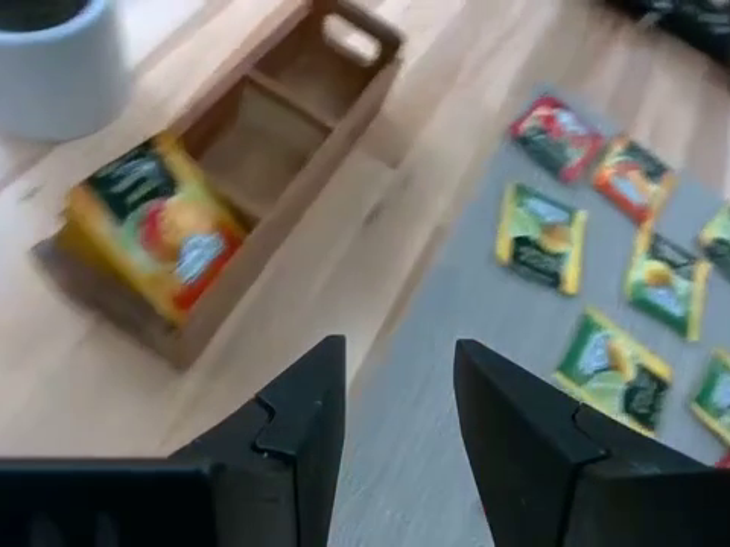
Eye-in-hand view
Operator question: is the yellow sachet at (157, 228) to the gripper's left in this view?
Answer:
yep
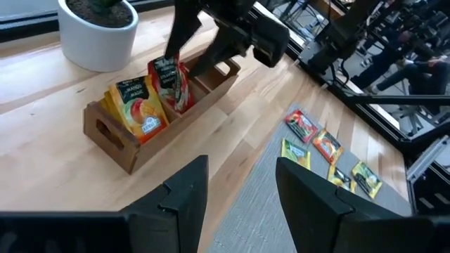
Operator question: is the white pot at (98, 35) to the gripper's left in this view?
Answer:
yep
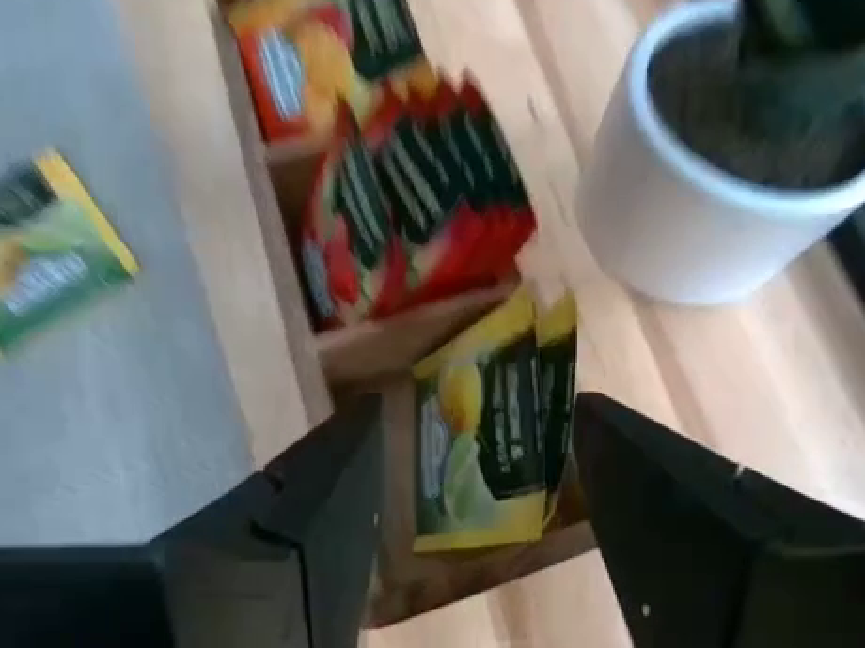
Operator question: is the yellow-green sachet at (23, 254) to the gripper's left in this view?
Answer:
yep
